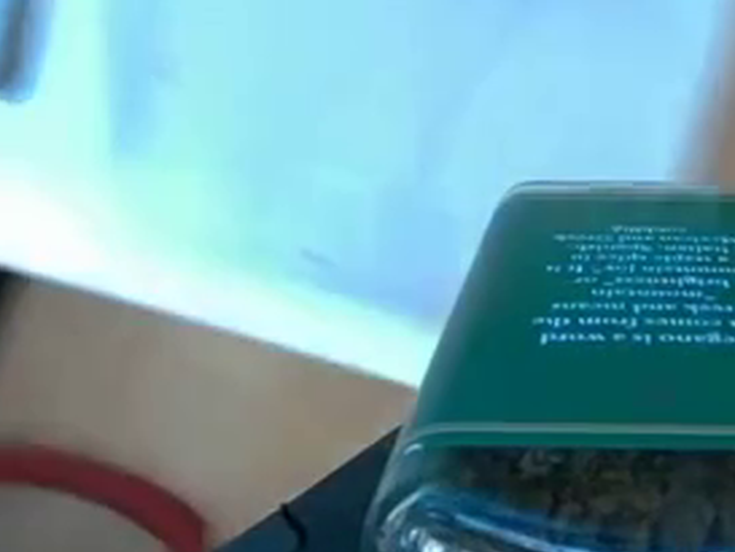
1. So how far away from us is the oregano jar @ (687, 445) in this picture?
64 millimetres
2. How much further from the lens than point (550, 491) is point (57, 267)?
203 millimetres
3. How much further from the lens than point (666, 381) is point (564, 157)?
214 millimetres
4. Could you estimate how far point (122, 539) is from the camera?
340 millimetres
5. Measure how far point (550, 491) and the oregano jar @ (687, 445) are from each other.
11 millimetres
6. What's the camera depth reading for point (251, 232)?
310 millimetres
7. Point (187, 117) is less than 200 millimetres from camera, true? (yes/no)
no
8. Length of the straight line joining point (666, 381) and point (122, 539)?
303 millimetres
